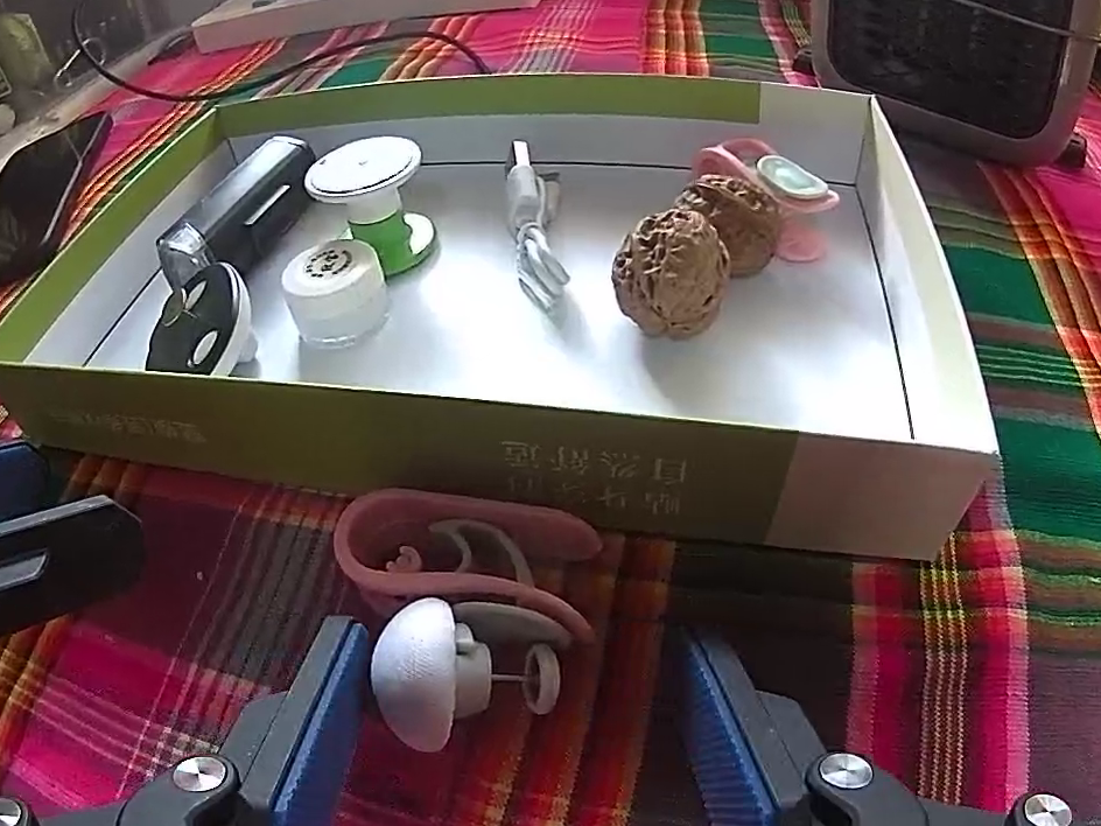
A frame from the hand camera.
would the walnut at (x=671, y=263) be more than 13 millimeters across yes
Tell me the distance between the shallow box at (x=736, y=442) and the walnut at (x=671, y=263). about 6.0 centimeters
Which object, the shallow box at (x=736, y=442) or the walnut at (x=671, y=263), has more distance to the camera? the walnut
